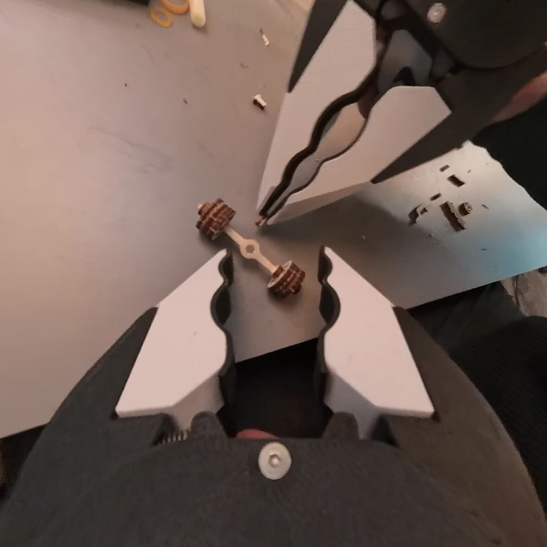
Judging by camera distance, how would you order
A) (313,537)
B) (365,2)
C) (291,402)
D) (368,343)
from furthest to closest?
(291,402) > (365,2) > (368,343) > (313,537)

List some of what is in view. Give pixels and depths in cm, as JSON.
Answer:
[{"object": "cream cylinder", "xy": [197, 4], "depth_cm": 18.6}, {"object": "grey table", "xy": [64, 167], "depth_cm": 13.8}]

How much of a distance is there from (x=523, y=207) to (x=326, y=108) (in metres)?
0.35

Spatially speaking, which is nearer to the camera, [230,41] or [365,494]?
[365,494]

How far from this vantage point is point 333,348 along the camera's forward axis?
0.249ft

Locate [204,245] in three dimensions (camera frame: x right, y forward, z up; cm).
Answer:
(-4.1, 15.8, 1.6)

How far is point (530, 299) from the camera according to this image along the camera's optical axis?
1.57m

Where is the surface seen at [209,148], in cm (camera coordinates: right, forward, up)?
(-4.2, 17.4, 8.2)

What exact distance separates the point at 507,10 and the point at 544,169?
0.15m

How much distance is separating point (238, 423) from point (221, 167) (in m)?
0.15

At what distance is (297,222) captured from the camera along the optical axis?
0.616 feet

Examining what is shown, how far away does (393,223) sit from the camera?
0.23 meters

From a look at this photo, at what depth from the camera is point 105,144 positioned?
0.15 meters

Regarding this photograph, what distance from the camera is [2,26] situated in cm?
14.2

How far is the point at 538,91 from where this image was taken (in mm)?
136

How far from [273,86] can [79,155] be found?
0.486ft

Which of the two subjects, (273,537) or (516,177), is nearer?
(273,537)

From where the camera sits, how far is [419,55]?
0.394ft
